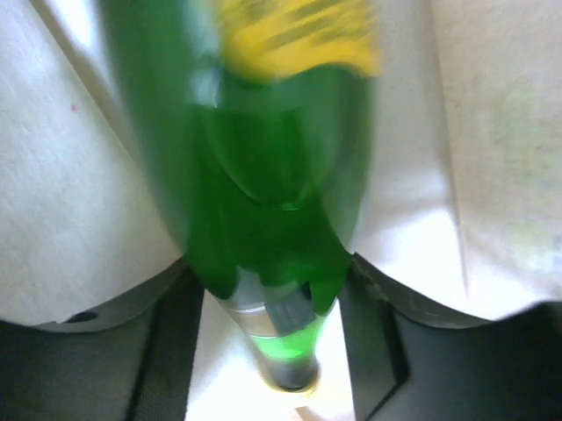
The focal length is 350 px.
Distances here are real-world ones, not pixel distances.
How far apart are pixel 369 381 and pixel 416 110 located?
4.04 inches

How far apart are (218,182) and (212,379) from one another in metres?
0.113

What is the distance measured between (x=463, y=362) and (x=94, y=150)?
0.125 metres

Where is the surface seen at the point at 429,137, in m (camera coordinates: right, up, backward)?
(0.062, 0.031, -0.143)

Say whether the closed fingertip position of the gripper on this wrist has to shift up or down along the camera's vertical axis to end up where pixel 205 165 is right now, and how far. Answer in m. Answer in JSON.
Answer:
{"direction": "up", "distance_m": 0.031}

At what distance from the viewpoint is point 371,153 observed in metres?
0.139

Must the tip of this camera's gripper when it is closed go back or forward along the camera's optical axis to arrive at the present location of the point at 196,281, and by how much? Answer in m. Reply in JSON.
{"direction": "back", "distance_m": 0.030}

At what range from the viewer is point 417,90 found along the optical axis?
5.33 inches

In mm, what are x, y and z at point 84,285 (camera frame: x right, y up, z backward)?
(-81, -30, -141)

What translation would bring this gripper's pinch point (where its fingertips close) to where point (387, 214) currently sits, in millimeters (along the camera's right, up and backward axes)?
(50, 17, -1)

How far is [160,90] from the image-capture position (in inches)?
3.74

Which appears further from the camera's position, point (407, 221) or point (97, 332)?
point (407, 221)

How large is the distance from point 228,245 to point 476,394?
73mm

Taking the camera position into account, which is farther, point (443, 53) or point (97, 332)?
point (443, 53)

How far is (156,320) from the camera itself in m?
0.080

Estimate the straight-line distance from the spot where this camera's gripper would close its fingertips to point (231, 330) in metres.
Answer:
0.043

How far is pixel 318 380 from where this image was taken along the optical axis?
0.562 feet

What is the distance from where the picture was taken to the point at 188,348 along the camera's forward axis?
4.30 inches

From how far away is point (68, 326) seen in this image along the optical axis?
6.5 cm

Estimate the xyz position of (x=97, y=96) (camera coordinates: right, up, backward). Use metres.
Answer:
(-0.062, 0.039, -0.114)

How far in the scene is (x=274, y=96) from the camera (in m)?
0.090

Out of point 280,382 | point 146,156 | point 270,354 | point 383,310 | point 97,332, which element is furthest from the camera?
point 280,382

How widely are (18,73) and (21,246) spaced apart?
6.4 centimetres

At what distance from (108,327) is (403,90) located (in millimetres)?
127

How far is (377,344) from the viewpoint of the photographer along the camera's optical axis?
87mm

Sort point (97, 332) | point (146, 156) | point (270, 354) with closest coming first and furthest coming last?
point (97, 332) → point (146, 156) → point (270, 354)
